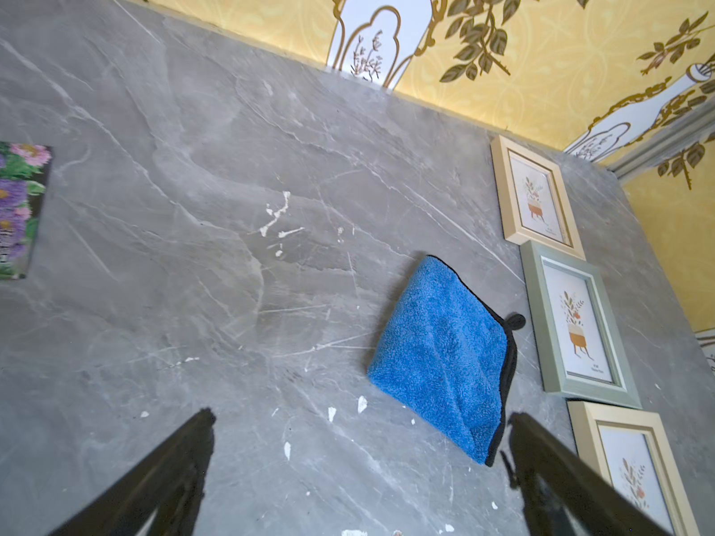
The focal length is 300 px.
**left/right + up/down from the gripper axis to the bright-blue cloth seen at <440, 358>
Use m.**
0.086 m right and 0.126 m down

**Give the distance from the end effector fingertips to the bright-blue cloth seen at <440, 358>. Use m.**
approx. 0.223 m

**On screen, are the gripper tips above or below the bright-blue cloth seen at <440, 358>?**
below

